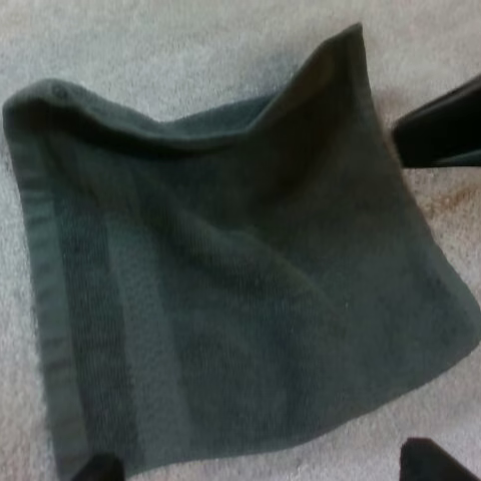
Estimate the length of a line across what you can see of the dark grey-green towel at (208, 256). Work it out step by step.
Real size ~ 26.2 cm
Edges: (34, 287), (423, 219)
Size in pixels = sqrt((423 - 34)**2 + (287 - 219)**2) = 395 px
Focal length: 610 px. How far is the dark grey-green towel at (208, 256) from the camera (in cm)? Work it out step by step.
Depth = focal length * real size / size in pixels = 610 * 26.2 / 395 = 40.5 cm
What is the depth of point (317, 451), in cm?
36.5
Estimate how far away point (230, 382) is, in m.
0.359
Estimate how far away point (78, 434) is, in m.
0.328
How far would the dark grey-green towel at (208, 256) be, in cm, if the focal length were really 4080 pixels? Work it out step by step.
Depth = focal length * real size / size in pixels = 4080 * 26.2 / 395 = 270.6 cm
